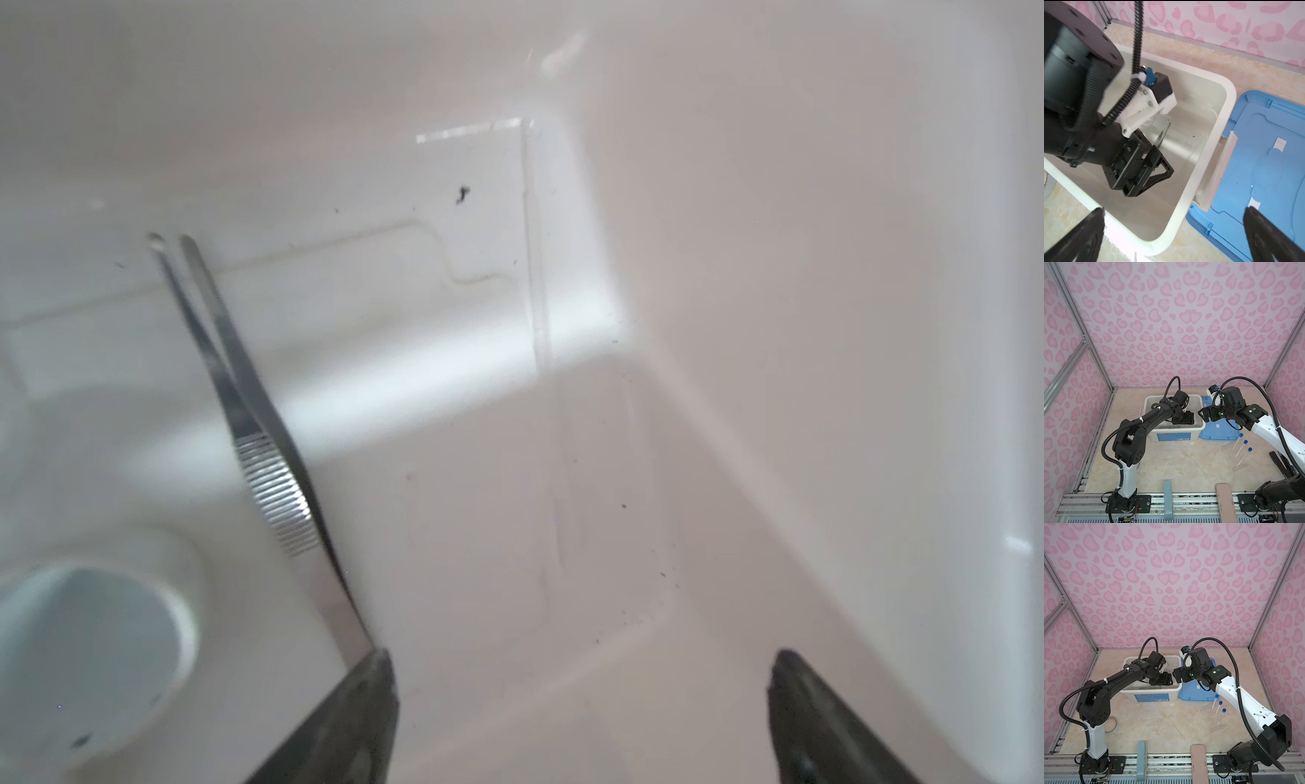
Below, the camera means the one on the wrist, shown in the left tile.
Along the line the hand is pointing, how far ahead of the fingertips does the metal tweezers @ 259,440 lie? 6.2 centimetres
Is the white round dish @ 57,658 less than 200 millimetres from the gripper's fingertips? yes
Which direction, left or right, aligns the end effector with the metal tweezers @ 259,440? left
